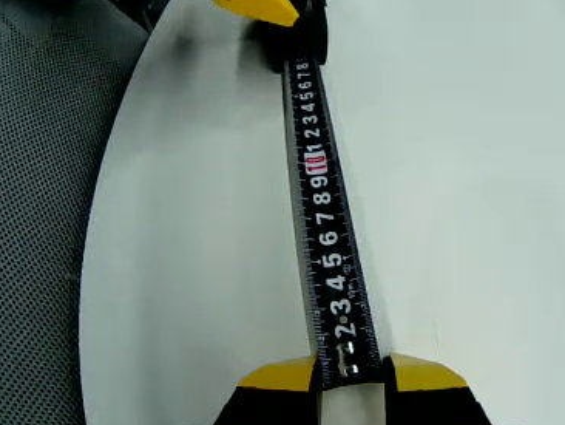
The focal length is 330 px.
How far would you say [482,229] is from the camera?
13.1 centimetres

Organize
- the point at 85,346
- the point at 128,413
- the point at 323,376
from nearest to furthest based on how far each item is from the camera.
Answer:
the point at 323,376
the point at 128,413
the point at 85,346

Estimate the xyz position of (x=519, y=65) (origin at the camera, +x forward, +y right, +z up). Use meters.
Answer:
(0.167, 0.160, 0.104)

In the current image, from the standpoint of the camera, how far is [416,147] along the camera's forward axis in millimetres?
159

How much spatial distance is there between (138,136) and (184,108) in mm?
40

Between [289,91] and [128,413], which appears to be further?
[289,91]

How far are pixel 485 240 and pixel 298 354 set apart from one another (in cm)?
9.9

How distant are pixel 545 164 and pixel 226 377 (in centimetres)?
19.6

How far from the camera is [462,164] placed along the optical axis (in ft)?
0.485

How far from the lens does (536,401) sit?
0.299ft

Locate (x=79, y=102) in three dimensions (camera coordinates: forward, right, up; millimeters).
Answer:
(243, -187, 94)

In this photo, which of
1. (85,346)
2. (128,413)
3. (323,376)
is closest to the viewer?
(323,376)

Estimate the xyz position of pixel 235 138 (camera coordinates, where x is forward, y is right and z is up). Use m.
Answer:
(0.193, -0.029, 0.044)

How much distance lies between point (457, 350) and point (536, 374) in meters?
0.041

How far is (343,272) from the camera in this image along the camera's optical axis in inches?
5.11

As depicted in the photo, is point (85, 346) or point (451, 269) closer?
point (451, 269)

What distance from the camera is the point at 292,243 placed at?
0.504ft

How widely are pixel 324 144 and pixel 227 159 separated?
0.193ft

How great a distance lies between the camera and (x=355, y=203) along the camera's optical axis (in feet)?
0.506

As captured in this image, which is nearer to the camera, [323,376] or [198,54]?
[323,376]

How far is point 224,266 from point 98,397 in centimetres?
11.3

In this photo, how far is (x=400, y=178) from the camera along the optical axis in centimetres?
15.4

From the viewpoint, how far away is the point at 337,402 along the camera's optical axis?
0.117m
